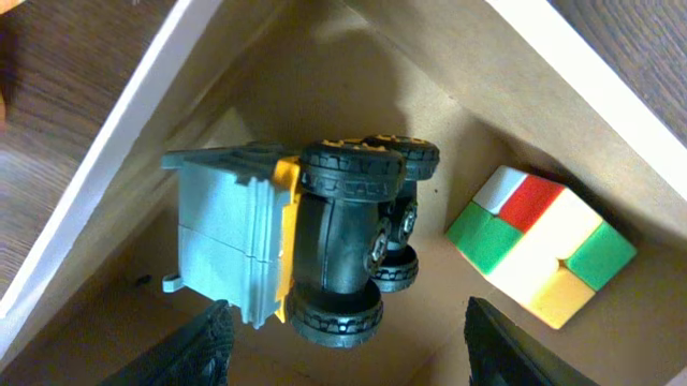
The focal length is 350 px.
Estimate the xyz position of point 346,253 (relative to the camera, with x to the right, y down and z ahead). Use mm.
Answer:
(2, 19, 105)

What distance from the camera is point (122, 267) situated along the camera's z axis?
0.184 m

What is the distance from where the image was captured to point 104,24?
0.509 feet

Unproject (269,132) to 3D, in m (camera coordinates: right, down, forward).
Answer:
(-0.035, -0.029, 0.172)

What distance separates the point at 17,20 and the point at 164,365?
17.8cm

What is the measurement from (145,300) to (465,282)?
0.590ft

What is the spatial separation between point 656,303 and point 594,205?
4.9cm

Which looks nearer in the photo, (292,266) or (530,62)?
(530,62)

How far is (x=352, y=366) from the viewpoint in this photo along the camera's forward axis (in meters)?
0.215

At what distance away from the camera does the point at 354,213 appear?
0.103 m

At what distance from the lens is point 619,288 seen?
0.147m

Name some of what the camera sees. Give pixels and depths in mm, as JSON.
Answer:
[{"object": "multicoloured cube", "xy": [537, 241], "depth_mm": 144}]

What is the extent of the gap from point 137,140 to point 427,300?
177mm

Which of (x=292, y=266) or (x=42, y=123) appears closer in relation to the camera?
(x=292, y=266)

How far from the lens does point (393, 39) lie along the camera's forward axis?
16.1cm

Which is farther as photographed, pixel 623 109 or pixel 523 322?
pixel 523 322

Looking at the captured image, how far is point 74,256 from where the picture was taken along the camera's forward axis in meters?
0.095

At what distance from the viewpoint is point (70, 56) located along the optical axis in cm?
15.8
